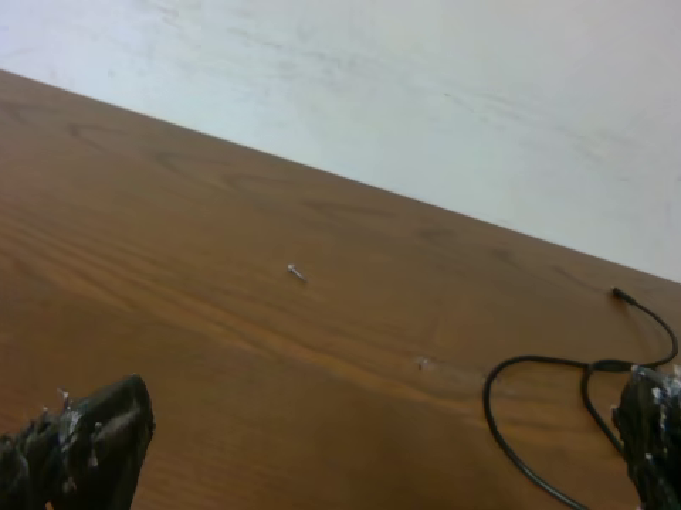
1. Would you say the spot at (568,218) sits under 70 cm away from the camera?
Yes
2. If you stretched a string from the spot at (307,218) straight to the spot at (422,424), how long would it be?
It's about 26.9 cm.
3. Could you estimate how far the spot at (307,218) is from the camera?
The depth is 50.7 cm.
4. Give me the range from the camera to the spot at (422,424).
Close to 30.3 cm.
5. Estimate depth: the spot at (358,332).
36.8 cm or so.
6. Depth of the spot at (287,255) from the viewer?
Close to 44.1 cm.
